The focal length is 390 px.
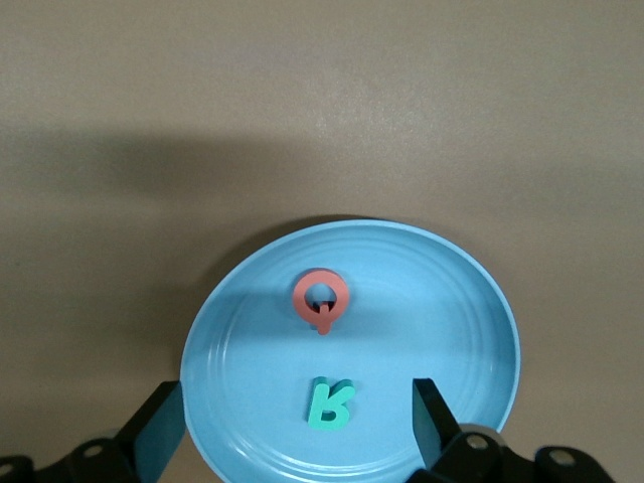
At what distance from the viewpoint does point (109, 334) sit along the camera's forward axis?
0.745ft

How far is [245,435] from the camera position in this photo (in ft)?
0.79

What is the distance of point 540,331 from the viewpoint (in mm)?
254

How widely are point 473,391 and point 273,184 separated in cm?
18.1

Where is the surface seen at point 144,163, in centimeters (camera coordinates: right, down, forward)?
(-9.6, -4.2, 20.7)

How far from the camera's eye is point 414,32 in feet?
0.67

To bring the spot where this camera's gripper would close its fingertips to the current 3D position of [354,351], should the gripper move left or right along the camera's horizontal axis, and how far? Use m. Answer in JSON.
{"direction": "right", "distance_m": 0.030}

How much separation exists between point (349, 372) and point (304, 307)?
2.22 inches

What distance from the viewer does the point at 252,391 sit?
0.24m

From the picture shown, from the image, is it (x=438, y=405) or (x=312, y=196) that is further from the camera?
(x=312, y=196)

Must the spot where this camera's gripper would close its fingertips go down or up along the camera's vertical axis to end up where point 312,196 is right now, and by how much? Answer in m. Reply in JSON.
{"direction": "up", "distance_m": 0.086}

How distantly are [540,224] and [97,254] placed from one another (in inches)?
10.24

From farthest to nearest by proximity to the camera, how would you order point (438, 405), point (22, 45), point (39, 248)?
1. point (39, 248)
2. point (22, 45)
3. point (438, 405)

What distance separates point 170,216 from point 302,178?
7.6 cm

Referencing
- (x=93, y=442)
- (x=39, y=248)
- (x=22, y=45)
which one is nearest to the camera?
(x=93, y=442)

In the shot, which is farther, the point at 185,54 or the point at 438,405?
the point at 185,54

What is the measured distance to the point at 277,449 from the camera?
24.8 centimetres

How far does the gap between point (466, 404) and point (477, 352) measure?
0.04 metres

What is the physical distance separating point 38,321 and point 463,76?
0.28 metres

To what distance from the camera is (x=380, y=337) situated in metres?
0.24

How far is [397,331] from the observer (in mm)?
239

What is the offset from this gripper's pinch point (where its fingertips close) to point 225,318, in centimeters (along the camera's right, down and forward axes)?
(-4.5, -1.7, 5.7)

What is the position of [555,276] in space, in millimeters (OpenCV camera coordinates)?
(147, 21, 245)

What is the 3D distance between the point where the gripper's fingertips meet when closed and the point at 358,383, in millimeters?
93

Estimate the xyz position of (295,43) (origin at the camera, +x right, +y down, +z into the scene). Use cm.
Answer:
(-1.5, -10.3, 19.9)

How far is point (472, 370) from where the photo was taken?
24.6 centimetres

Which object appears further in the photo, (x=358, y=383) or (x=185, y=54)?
(x=358, y=383)
